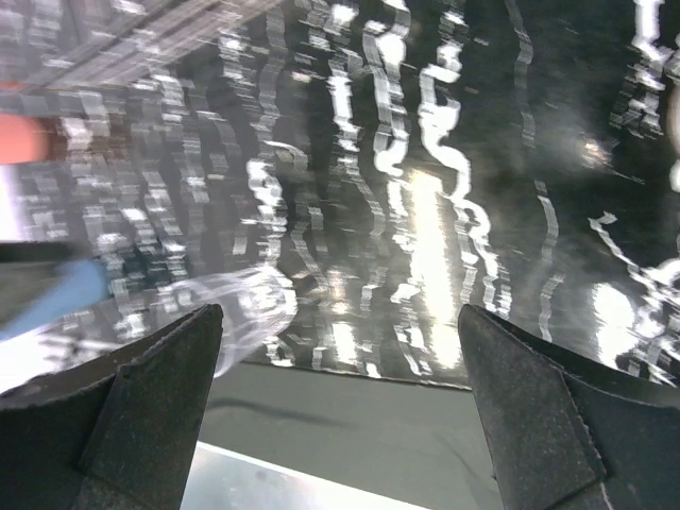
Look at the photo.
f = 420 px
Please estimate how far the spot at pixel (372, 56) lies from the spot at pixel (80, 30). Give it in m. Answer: 0.394 m.
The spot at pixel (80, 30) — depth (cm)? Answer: 48.0 cm.
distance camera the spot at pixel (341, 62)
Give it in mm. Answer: 313 mm.
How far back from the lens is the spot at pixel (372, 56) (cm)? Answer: 29.9 cm.
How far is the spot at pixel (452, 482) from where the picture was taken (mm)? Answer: 341 mm.
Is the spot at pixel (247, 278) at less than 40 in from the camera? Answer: Yes.
